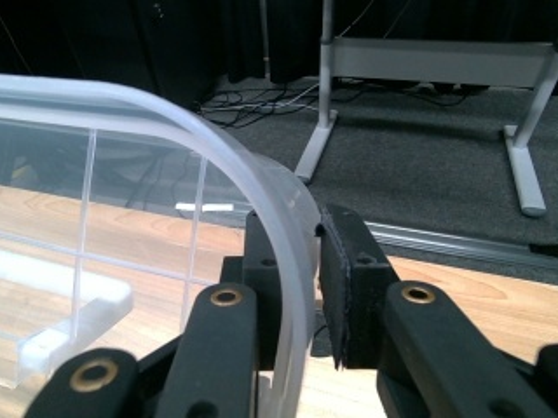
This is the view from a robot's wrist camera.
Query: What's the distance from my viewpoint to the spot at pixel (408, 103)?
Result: Around 70.8 in.
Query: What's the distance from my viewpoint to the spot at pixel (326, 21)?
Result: Around 52.2 in.
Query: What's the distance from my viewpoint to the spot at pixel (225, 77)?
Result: Around 82.6 in.
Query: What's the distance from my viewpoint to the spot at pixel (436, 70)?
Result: Around 55.8 in.
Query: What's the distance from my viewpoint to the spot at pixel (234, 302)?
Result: Around 2.8 in.
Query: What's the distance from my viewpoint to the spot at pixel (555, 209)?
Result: Around 50.0 in.
